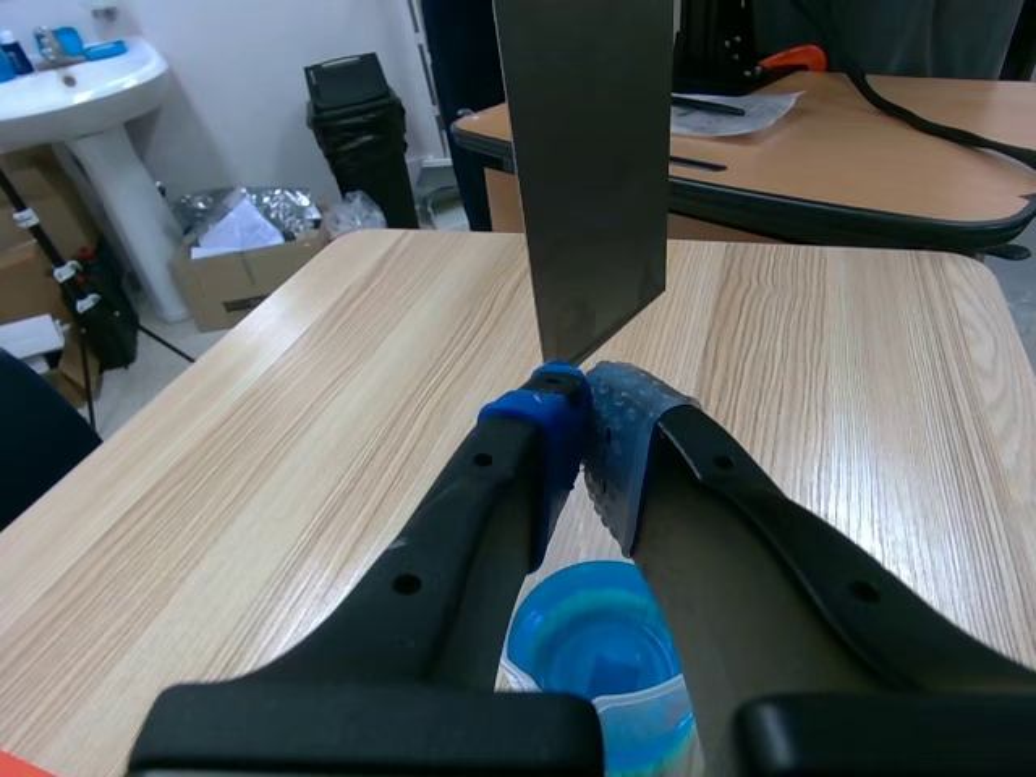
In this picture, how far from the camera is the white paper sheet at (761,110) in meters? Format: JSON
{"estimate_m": 0.762}
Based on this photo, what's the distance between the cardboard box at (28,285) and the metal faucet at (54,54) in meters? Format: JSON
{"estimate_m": 0.808}
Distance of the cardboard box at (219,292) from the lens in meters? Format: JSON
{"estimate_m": 1.985}
